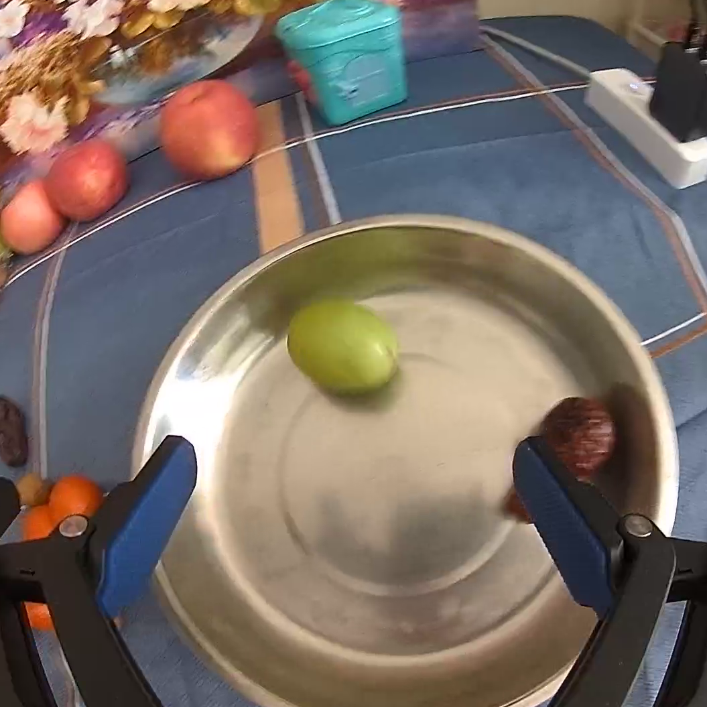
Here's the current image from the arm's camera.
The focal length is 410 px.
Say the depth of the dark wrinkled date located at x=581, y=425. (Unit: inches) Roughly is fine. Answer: approx. 5 in
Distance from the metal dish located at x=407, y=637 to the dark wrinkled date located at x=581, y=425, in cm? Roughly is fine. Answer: approx. 11 cm
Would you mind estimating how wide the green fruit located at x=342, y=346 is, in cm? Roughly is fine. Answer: approx. 5 cm
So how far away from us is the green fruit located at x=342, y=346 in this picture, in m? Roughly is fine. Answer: approx. 0.17 m
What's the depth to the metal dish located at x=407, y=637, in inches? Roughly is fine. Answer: approx. 5 in
